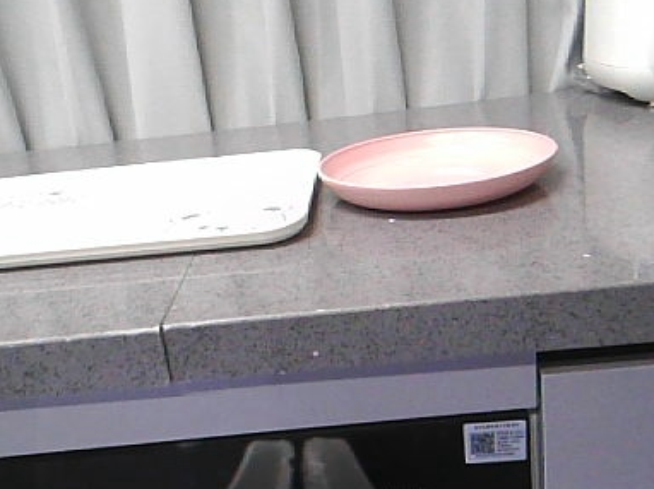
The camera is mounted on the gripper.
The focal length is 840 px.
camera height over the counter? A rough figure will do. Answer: 8 in
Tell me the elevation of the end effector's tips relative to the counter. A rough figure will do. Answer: 5 in
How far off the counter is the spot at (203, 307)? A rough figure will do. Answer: 0 in
